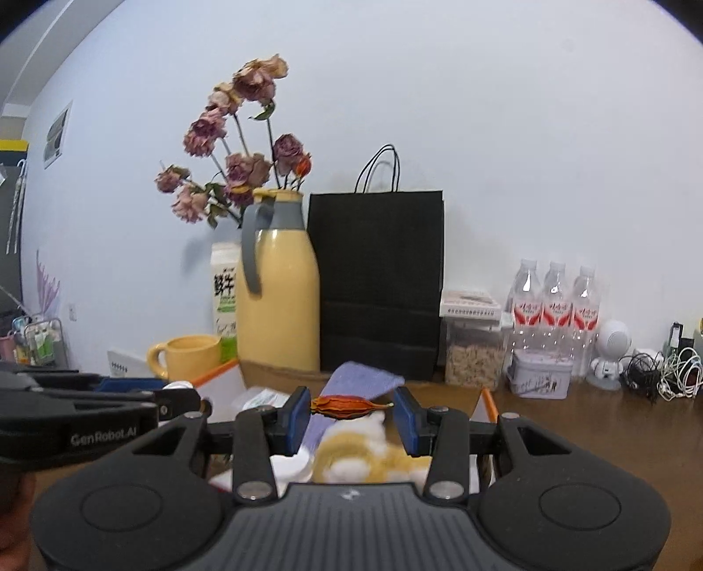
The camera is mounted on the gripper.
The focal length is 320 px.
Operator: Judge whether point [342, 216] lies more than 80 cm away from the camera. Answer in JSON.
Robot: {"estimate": false}
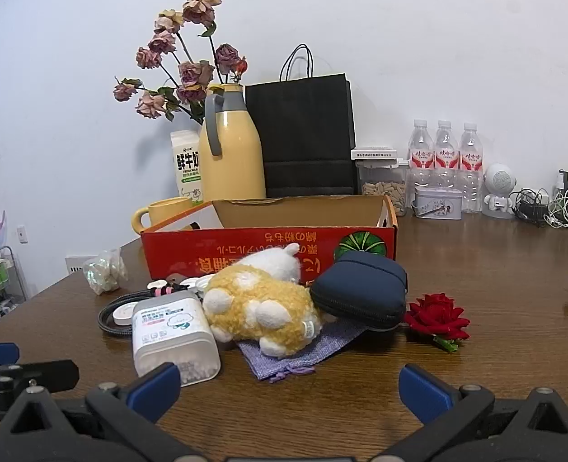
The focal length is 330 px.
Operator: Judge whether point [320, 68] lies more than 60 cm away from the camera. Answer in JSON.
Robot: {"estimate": true}
